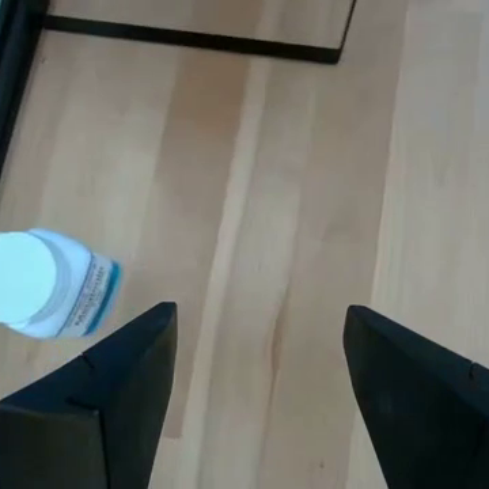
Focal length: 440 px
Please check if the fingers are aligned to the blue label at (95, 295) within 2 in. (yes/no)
no
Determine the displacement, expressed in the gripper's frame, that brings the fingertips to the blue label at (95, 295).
left by 3.0 in, down by 1.8 in, forward by 4.4 in
